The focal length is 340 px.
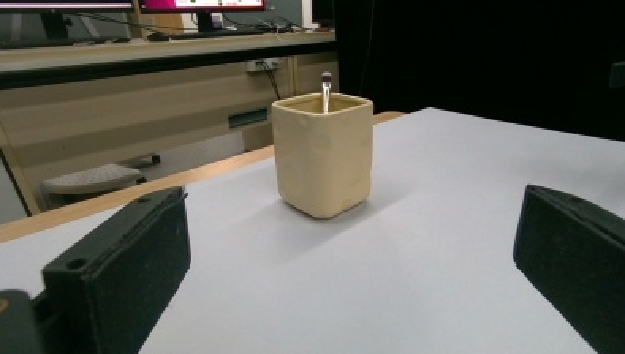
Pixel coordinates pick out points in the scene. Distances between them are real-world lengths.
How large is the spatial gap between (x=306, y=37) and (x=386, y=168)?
1251 mm

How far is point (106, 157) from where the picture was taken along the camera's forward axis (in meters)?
1.337

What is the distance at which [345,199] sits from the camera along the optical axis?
1.136ft

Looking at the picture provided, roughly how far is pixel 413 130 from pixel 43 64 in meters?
1.176

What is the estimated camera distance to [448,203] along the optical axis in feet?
1.211

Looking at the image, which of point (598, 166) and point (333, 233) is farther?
point (598, 166)

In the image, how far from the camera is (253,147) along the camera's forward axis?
2242mm

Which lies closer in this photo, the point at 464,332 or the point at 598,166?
the point at 464,332

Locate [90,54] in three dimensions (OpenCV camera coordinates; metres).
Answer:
(-0.760, -0.421, 1.173)

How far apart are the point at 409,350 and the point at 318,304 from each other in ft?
0.222

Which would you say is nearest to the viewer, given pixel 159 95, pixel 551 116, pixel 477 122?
pixel 477 122

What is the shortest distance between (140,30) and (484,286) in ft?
6.456

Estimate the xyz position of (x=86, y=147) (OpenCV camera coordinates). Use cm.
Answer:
(-84.7, -10.9, 127.8)

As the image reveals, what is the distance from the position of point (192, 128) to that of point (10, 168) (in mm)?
638

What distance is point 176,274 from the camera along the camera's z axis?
0.280 ft

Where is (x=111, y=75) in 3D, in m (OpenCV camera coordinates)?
(-0.571, -0.290, 0.972)

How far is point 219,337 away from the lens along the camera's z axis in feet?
0.730

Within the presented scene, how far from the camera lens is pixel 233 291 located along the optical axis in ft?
0.852

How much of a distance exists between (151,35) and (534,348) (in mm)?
1605

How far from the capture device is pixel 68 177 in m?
1.725

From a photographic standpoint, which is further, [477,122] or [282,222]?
[477,122]

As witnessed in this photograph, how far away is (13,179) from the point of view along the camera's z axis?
115.5 centimetres

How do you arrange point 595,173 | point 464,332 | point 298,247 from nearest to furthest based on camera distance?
point 464,332 → point 298,247 → point 595,173
